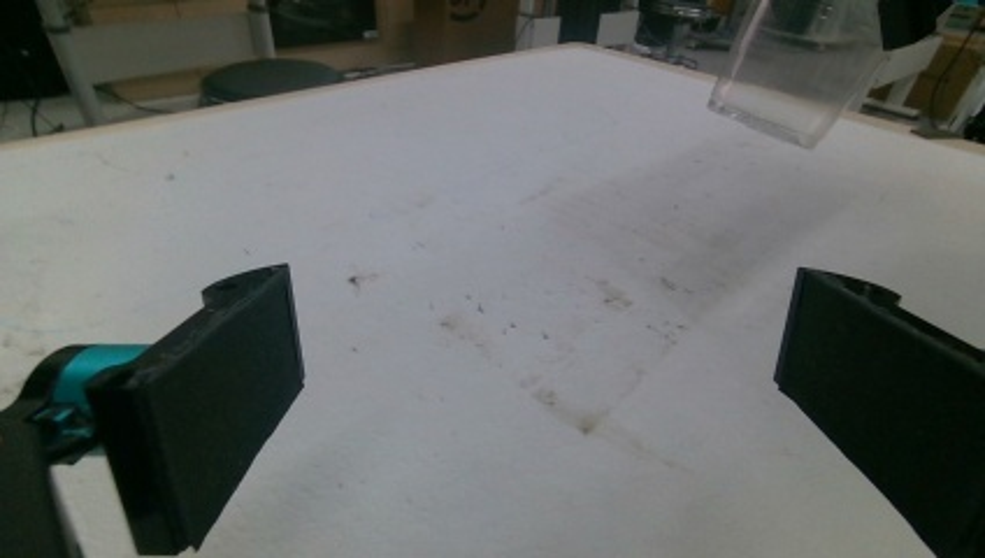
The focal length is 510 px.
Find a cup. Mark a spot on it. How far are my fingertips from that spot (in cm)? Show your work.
Where the fingertips would meet: pixel (535, 312), depth ~ 11.4 cm
Cup: pixel (797, 70), depth ~ 20.7 cm
Ahead = object depth - fingertip depth = 20.7 - 11.4 = 9.3 cm
Right of the fingertips ~ 11.6 cm
Down from the fingertips ~ -9.3 cm
Straight-line distance = sqrt(ahead**2 + right**2 + down**2) = sqrt(9.3**2 + 11.6**2 + (-9.3)**2) = 17.5 cm
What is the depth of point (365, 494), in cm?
14.8
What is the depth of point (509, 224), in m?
0.276
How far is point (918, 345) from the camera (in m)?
0.068
